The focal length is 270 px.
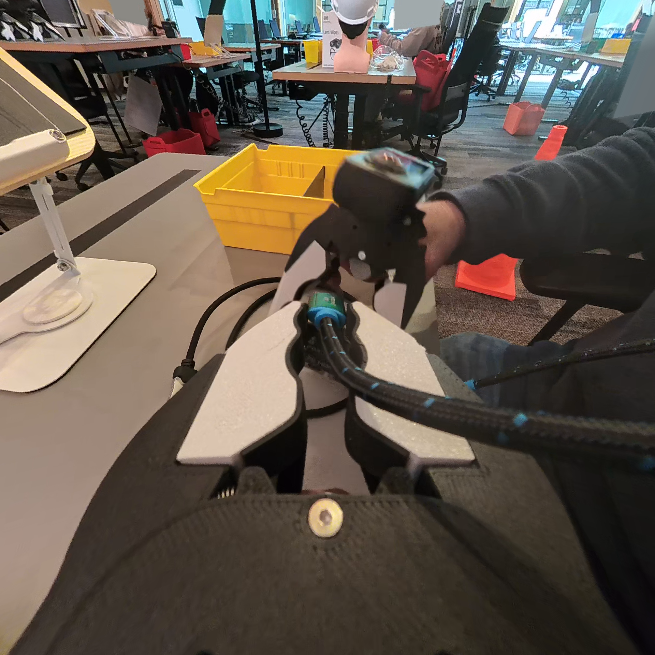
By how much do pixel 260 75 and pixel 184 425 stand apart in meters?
4.187

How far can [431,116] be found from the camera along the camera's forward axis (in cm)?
203.4

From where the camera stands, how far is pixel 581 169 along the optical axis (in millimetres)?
275

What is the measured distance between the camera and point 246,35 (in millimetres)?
4969

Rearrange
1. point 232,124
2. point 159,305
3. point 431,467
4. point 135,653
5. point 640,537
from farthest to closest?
1. point 232,124
2. point 159,305
3. point 640,537
4. point 431,467
5. point 135,653

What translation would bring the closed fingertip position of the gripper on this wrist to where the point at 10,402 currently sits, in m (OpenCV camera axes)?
(-0.321, 0.087, 0.135)

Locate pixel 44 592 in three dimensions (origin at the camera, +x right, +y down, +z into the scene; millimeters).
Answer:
(-192, 179, 186)

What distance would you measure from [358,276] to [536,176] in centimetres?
20.3

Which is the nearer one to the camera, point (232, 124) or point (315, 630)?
point (315, 630)

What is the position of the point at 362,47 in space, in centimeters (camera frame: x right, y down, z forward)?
(17.4, -141.1, 138.4)

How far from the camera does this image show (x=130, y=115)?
2806 mm

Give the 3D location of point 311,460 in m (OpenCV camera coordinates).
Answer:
(-0.014, 0.118, 0.244)

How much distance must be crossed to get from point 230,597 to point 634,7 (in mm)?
7237

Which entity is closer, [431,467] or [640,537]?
[431,467]

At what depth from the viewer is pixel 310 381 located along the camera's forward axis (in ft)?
0.979

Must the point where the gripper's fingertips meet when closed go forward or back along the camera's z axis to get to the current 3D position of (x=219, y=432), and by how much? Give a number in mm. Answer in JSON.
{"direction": "back", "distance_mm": 75}

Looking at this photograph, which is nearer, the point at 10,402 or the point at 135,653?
the point at 135,653

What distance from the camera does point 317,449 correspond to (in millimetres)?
250

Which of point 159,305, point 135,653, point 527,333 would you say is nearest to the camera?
point 135,653

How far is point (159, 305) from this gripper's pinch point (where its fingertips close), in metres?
0.329

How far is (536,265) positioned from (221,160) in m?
0.808

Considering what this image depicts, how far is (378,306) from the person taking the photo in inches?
9.27

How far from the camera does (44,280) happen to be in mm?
403

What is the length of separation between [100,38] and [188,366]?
3110 mm

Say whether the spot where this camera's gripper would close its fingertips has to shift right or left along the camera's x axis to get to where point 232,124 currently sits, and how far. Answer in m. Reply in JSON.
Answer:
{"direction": "left", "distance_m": 1.303}

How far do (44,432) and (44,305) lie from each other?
0.189 m

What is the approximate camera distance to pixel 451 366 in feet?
1.167
